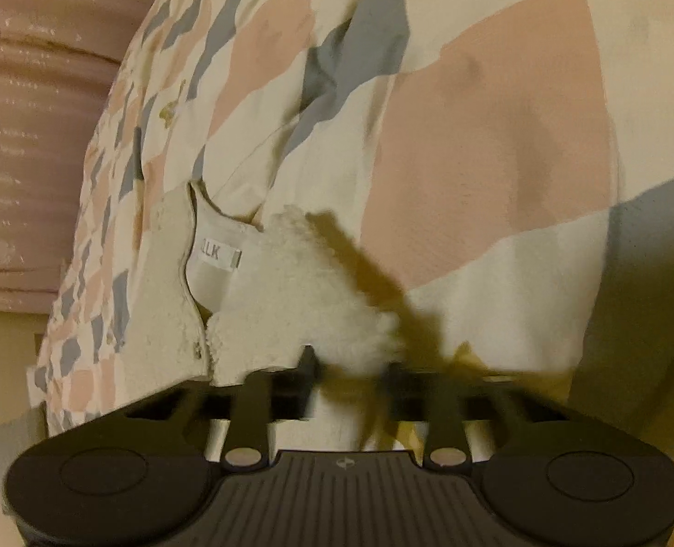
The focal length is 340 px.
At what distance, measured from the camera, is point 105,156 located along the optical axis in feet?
2.39

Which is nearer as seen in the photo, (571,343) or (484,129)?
(571,343)

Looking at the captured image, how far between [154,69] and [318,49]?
51.4 cm

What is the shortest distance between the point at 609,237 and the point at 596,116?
5.8 centimetres

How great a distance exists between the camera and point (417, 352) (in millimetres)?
144

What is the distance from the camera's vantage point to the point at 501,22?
14.1cm

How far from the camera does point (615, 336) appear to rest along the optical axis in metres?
0.11

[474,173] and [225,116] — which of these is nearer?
[474,173]

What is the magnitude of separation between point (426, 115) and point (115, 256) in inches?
22.46

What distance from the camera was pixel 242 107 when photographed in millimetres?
297

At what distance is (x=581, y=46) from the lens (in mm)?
113

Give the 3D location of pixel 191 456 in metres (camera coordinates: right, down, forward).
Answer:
(-0.028, 0.034, 0.055)

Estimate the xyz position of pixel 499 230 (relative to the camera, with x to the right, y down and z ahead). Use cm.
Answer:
(6.8, -1.8, 13.4)

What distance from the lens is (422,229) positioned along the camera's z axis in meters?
0.16

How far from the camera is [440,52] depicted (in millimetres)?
168

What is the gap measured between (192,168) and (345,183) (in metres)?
0.24

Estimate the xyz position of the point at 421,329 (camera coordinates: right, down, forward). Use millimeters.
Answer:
(37, 25, 149)

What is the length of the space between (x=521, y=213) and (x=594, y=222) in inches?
1.35

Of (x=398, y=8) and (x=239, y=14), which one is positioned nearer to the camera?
(x=398, y=8)

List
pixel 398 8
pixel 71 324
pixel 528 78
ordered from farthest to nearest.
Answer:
1. pixel 71 324
2. pixel 398 8
3. pixel 528 78

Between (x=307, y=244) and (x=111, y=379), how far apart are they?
648mm

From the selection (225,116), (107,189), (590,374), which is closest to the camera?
(590,374)

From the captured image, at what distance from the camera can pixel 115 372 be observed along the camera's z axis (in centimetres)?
56.6
